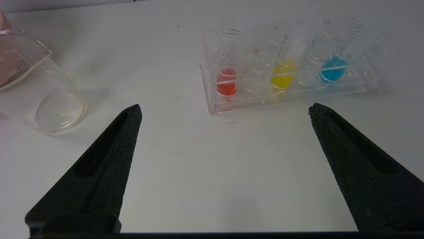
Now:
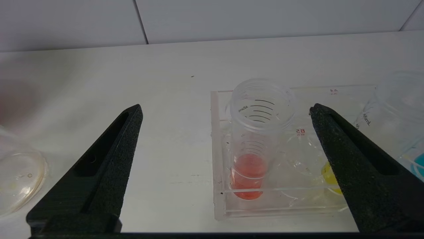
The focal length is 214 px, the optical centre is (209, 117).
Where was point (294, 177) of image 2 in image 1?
[256, 85]
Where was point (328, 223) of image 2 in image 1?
[277, 108]
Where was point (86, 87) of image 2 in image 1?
[95, 40]
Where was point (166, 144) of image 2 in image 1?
[168, 75]
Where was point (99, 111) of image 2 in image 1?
[111, 57]
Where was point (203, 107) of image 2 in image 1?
[191, 47]
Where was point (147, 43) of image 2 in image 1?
[135, 0]
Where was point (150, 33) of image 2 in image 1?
out of view
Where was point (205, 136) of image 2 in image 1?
[195, 67]
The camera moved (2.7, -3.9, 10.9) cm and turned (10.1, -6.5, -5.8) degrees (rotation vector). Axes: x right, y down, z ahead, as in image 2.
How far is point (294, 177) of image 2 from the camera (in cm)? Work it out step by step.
Match in image 1: (256, 85)
Lens distortion: small
Corrected for the turn = (256, 85) rotated by (-10.1, 6.5, 5.8) degrees = (283, 129)
Parallax in y = 129 − 177 = -48 px
Pixels from centre = 129 − 117 = 12 px
Depth = (focal length × move down − pixels from centre × move ahead) ÷ parallax = (214 × (-3.9) − 12 × 10.9) ÷ (-48) = (-834.6 − 130.8) ÷ (-48) = -965.4 ÷ (-48) = 20.1 cm
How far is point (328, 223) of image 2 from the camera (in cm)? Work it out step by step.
Match in image 1: (277, 108)
Lens distortion: small
Corrected for the turn = (277, 108) rotated by (-10.1, 6.5, 5.8) degrees = (304, 155)
Parallax in y = 155 − 223 = -68 px
Pixels from centre = 155 − 117 = 38 px
Depth = (focal length × move down − pixels from centre × move ahead) ÷ parallax = (214 × (-3.9) − 38 × 10.9) ÷ (-68) = (-834.6 − 414.2) ÷ (-68) = -1248.8 ÷ (-68) = 18.4 cm
